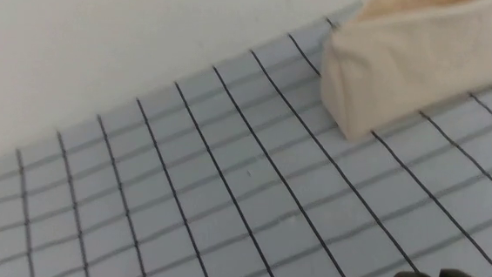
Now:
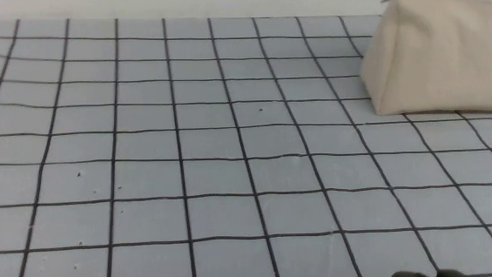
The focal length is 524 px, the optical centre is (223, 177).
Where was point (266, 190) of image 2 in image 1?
[275, 261]
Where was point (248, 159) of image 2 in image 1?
[253, 234]
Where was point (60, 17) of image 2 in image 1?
[51, 132]
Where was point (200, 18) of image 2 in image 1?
[168, 84]
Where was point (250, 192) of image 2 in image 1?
[263, 267]
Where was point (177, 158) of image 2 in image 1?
[194, 253]
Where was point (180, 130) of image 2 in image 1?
[188, 221]
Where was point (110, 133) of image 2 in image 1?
[133, 247]
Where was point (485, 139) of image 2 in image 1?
[447, 134]
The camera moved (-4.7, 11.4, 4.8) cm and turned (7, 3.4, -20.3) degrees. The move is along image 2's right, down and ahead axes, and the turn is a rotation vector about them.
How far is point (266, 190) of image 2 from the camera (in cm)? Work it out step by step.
Same point in image 1: (275, 261)
Lens distortion: small
Corrected for the turn = (275, 261) rotated by (-7, -3.4, 20.3) degrees = (201, 335)
Parallax in y = 335 − 190 = 145 px
Pixels from centre = 335 − 177 = 158 px
Depth = (focal length × move down − pixels from centre × move ahead) / parallax = (524 × 11.4 − 158 × 4.8) / 145 = (5973.6 − 758.4) / 145 = 5215.2 / 145 = 36.0 cm
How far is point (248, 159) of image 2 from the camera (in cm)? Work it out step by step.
Same point in image 1: (253, 234)
Lens distortion: small
Corrected for the turn = (253, 234) rotated by (-7, -3.4, 20.3) degrees = (189, 300)
Parallax in y = 300 − 159 = 141 px
Pixels from centre = 300 − 177 = 123 px
Depth = (focal length × move down − pixels from centre × move ahead) / parallax = (524 × 11.4 − 123 × 4.8) / 141 = (5973.6 − 590.4) / 141 = 5383.2 / 141 = 38.2 cm
